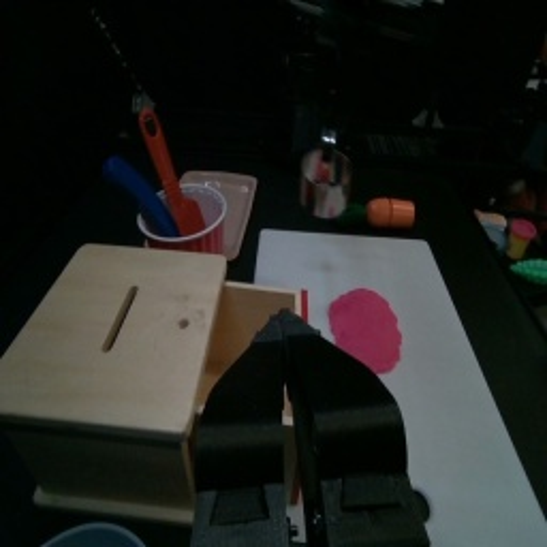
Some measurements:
In terms of distance from the camera, does the wooden box at [124, 342] exceed point [379, 248]?
(A) Yes
(B) No
=> B
In terms of distance from the camera, does point [302, 278] exceed point [167, 413]?
(A) Yes
(B) No
=> A
In terms of distance from the camera, does point [370, 323] exceed point [182, 456]?
(A) Yes
(B) No
=> A
In terms of distance from the camera, does point [266, 270] exceed point [434, 454]?
(A) Yes
(B) No
=> A
